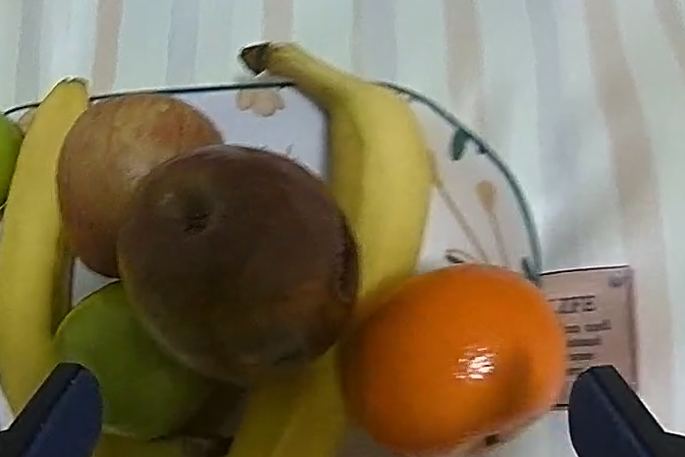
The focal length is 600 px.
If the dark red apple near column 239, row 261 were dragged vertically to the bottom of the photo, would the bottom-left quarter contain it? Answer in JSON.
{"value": "yes"}
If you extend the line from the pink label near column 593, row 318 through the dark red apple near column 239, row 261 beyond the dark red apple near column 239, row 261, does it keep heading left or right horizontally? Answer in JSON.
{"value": "left"}
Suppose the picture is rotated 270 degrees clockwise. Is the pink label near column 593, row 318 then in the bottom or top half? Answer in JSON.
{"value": "top"}
